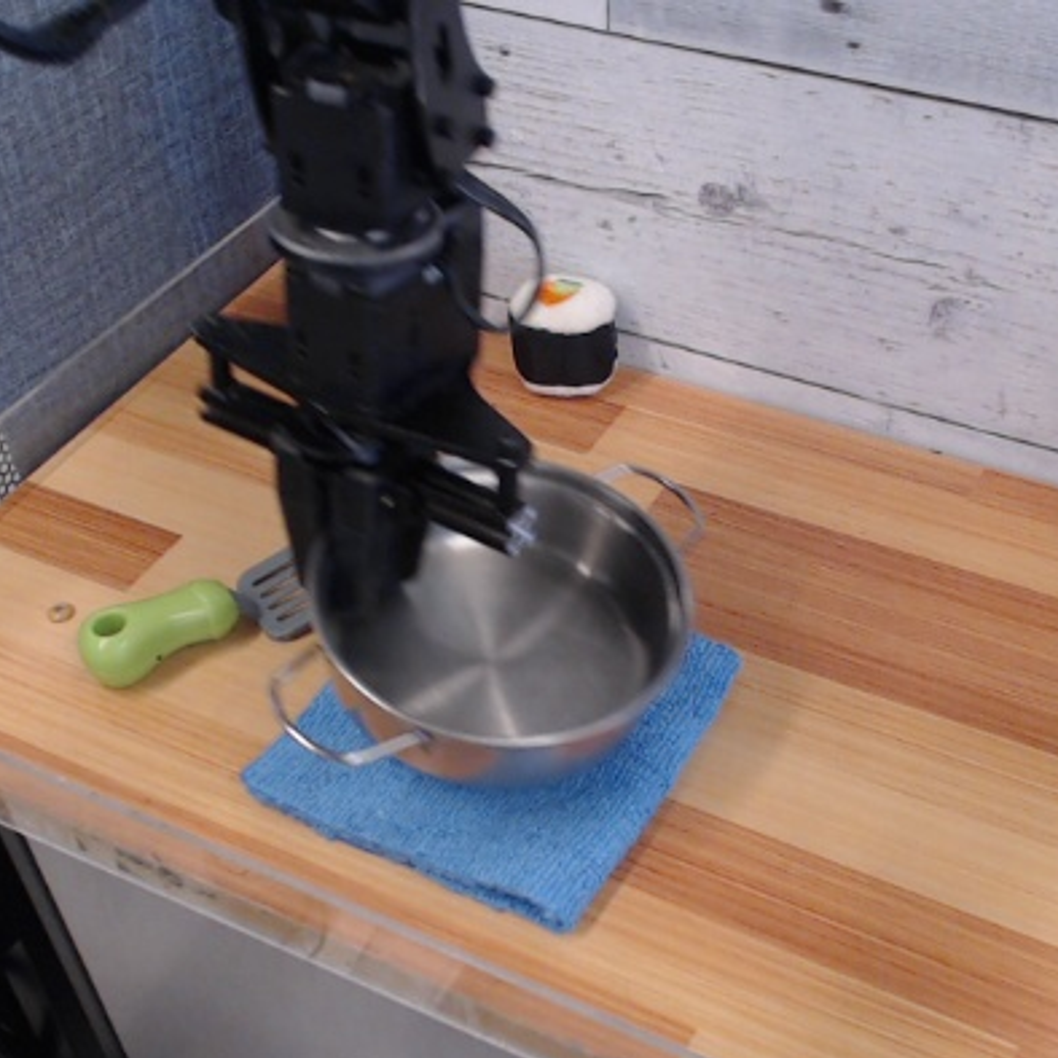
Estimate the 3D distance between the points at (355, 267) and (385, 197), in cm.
1.7
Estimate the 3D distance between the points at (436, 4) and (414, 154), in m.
0.036
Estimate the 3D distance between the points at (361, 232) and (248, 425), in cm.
8.2
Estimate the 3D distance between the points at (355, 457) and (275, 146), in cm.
8.0
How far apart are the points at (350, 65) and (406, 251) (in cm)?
4.2
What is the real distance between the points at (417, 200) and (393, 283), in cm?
2.0
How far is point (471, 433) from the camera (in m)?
0.399
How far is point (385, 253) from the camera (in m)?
0.374
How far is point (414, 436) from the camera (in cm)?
39.9
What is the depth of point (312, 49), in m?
0.375
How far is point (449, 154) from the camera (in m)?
0.377
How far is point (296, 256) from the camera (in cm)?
37.5
